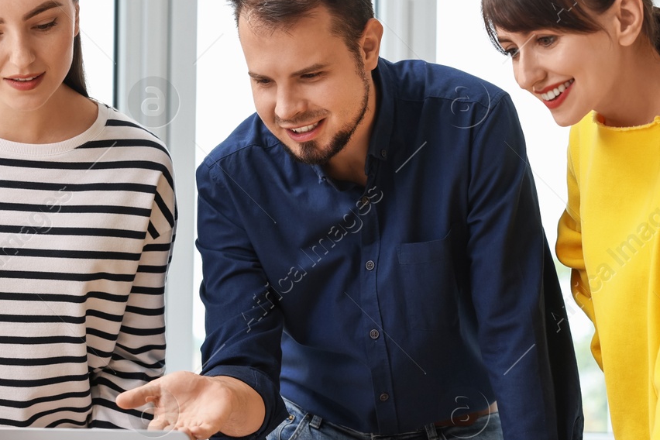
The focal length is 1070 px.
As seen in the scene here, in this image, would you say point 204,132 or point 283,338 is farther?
point 204,132

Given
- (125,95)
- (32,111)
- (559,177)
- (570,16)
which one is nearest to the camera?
(570,16)

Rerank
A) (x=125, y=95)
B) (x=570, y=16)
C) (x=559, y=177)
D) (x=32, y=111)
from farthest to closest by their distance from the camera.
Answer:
(x=559, y=177)
(x=125, y=95)
(x=32, y=111)
(x=570, y=16)

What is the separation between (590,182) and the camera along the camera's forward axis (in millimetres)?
1426

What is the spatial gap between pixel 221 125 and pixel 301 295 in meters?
1.41

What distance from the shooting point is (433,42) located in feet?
10.8

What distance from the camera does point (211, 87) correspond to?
2.97 meters

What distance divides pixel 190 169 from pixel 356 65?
145cm

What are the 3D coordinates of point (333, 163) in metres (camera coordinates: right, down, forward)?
(0.01, -0.09, 1.65)

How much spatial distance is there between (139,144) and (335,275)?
0.36 metres

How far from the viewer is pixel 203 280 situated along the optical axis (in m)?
1.69

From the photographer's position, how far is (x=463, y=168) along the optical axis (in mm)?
1591

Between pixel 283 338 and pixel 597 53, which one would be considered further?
pixel 283 338

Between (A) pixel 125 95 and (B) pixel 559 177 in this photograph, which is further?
(B) pixel 559 177

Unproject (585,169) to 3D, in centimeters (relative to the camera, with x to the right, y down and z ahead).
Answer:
(35, -7, 148)

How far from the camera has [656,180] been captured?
1.30 metres

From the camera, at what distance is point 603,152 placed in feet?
4.57

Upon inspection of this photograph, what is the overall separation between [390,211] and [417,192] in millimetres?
51

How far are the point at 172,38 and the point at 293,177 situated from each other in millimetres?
1336

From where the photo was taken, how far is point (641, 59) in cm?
137

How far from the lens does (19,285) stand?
1.50 m

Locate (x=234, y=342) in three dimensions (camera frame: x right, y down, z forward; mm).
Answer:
(-139, 179, 1548)

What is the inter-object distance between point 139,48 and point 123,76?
0.28ft
